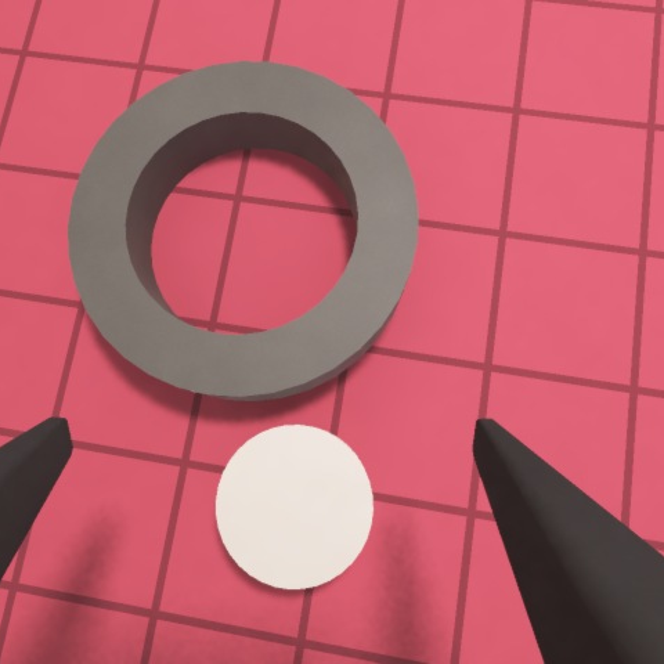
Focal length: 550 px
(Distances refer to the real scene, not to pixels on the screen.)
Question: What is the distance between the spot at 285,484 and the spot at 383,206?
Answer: 9.3 cm

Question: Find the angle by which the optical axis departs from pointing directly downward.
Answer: 11 degrees

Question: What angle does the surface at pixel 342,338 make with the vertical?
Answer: 90 degrees

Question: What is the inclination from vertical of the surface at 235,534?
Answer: 90 degrees

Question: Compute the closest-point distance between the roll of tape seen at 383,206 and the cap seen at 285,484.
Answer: 1.0 cm

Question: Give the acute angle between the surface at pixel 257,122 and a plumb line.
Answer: 0 degrees

